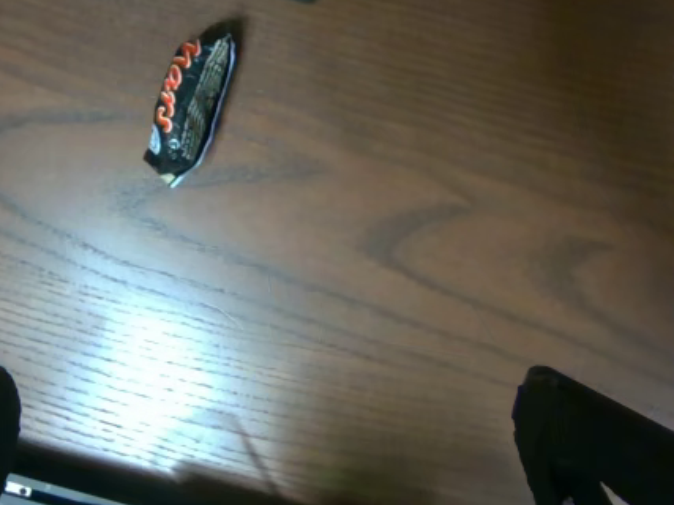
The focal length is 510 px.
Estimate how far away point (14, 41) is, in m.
0.273
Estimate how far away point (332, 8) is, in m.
0.265
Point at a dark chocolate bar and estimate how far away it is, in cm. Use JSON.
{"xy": [196, 82], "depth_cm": 24.7}
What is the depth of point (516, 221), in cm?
27.5
